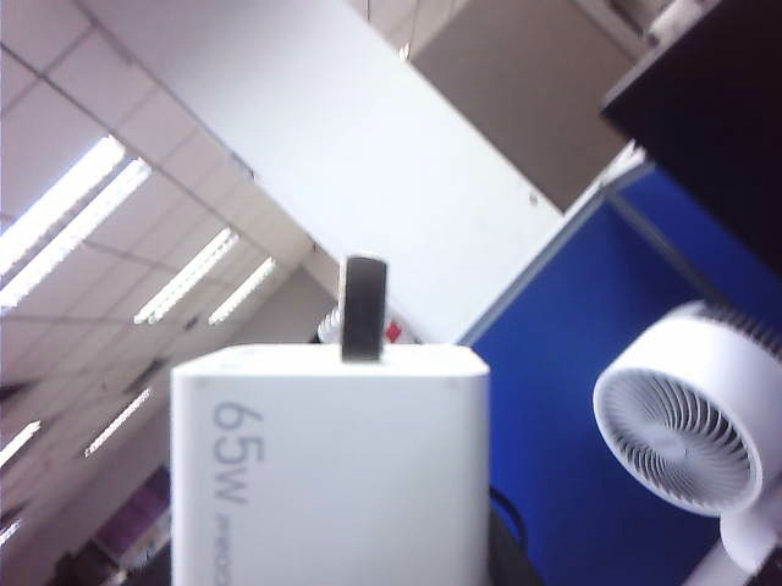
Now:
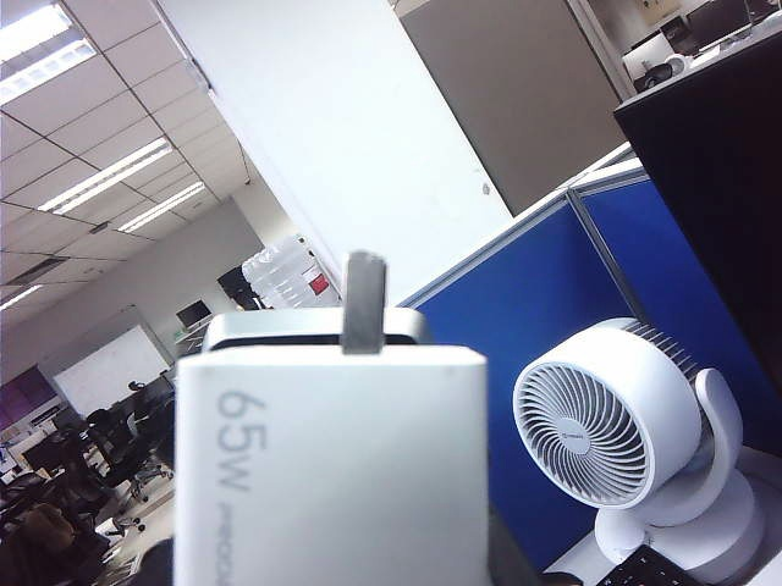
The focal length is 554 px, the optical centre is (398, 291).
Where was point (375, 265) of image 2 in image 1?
moved
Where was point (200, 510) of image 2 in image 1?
on the gripper
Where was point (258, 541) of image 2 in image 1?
moved
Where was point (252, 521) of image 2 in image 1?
moved
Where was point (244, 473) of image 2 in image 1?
moved
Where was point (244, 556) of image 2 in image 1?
moved
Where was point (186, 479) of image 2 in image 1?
on the gripper
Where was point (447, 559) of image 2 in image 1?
out of view
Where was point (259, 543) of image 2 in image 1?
moved
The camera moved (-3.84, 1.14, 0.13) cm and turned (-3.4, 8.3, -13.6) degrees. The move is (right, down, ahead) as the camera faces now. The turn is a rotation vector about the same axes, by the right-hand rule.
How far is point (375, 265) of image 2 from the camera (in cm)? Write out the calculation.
In image 1: it moved, so can't triangulate
Depth by eye: about 8.7 cm
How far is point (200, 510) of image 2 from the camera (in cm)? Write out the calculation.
In image 1: it moves with the camera, so can't triangulate
Depth by eye: about 7.5 cm
